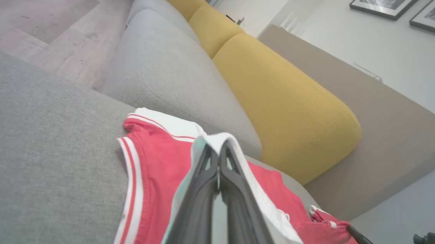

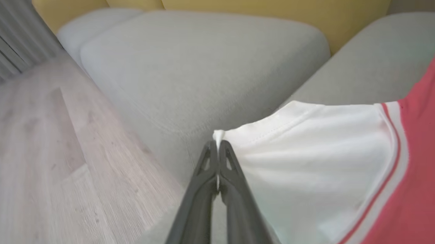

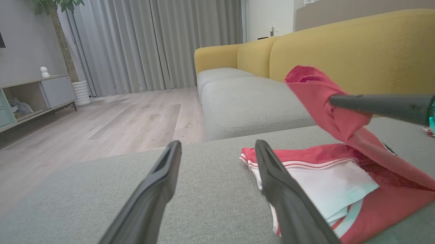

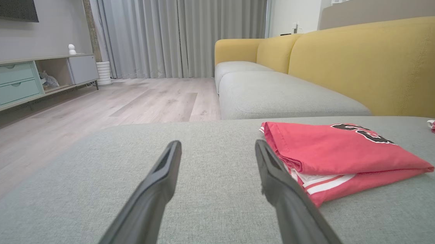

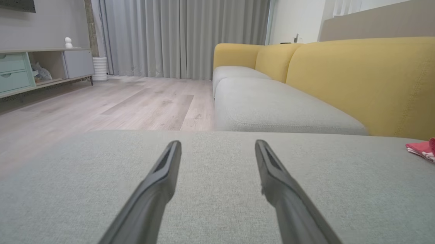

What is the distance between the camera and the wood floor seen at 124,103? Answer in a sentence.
Judging by eye, the wood floor seen at 124,103 is 190.0 cm from the camera.

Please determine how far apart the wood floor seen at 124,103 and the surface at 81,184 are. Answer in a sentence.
In the real scene, the wood floor seen at 124,103 and the surface at 81,184 are separated by 181.6 cm, point to point.

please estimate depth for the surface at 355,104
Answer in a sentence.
Looking through the camera, the surface at 355,104 is about 83.1 cm away.

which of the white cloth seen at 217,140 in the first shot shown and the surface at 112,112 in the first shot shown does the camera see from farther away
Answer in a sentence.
Out of the white cloth seen at 217,140 in the first shot shown and the surface at 112,112 in the first shot shown, the one further from the camera is the surface at 112,112 in the first shot shown.

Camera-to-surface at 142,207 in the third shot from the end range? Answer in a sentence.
Seen from the camera, the surface at 142,207 in the third shot from the end lies at a depth of 6.3 cm.

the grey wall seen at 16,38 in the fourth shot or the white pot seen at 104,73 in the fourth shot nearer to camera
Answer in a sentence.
Looking at the grey wall seen at 16,38 in the fourth shot and the white pot seen at 104,73 in the fourth shot, what sits nearer the lens is the grey wall.

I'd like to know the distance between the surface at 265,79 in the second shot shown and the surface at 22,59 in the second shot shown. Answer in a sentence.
The real-world distance between the surface at 265,79 in the second shot shown and the surface at 22,59 in the second shot shown is approximately 324.3 cm.

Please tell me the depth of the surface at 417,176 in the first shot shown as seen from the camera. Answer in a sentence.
The estimated depth of the surface at 417,176 in the first shot shown from the camera is 76.0 cm.

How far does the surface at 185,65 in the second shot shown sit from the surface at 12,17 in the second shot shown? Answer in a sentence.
The segment joining the surface at 12,17 in the second shot shown and the surface at 185,65 in the second shot shown has a length of 301.7 cm.

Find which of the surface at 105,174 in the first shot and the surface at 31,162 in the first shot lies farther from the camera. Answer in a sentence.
Comparing how far the surface at 105,174 in the first shot and the surface at 31,162 in the first shot are from the camera, the farther is the surface at 105,174 in the first shot.

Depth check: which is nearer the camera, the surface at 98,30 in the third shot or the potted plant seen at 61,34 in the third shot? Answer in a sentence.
Comparing the surface at 98,30 in the third shot with the potted plant seen at 61,34 in the third shot, the nearer to the camera is the potted plant seen at 61,34 in the third shot.

